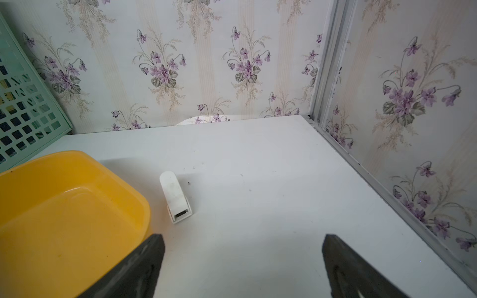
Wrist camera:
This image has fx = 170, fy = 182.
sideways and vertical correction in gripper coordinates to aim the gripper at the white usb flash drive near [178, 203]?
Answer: left 79 millimeters; down 68 millimeters
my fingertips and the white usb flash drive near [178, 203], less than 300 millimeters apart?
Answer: yes
